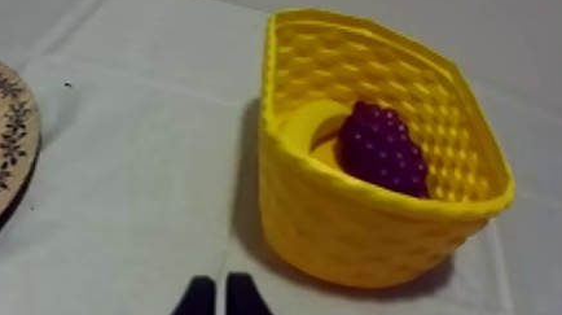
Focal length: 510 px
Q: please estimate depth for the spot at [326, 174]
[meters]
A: 0.262 m
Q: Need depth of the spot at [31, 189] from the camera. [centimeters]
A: 32.8 cm
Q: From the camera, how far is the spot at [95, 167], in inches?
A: 14.2 in
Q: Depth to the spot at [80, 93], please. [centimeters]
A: 42.0 cm
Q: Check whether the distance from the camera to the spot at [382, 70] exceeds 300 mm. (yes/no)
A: yes
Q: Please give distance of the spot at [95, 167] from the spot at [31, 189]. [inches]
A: 2.1 in
